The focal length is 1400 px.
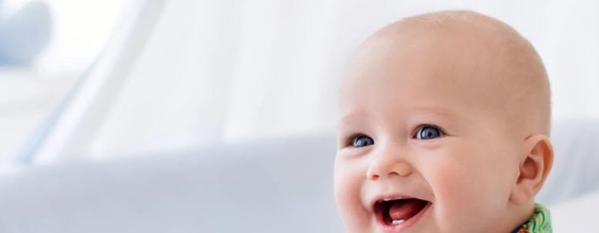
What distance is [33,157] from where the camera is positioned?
1.74 m

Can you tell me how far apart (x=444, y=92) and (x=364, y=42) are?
99mm

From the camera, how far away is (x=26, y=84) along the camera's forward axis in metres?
2.29

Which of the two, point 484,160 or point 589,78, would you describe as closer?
point 484,160

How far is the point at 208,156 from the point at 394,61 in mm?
680

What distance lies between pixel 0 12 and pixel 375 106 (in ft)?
4.11

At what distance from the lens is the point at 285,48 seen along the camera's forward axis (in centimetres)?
192

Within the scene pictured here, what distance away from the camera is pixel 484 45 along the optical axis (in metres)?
1.20

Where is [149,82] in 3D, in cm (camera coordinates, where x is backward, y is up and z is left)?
(-184, 5, 20)

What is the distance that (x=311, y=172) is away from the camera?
74.9 inches

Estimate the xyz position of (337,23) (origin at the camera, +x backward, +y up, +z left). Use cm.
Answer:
(-191, 12, -5)

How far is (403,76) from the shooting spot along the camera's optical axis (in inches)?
46.9

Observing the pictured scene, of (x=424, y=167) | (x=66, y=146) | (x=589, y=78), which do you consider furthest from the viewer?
(x=589, y=78)

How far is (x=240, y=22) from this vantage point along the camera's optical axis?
1.87m

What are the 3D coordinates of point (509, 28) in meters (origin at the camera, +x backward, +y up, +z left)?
(-1.24, 0.08, -0.18)

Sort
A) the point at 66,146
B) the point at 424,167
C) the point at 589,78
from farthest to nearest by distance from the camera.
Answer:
1. the point at 589,78
2. the point at 66,146
3. the point at 424,167

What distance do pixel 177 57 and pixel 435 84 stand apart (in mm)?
716

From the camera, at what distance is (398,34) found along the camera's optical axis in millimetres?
1216

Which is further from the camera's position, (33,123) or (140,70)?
(33,123)

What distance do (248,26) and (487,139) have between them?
0.75m

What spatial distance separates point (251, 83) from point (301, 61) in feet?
0.25

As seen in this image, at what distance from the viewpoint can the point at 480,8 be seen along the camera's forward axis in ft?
6.46

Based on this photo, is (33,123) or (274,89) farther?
(33,123)
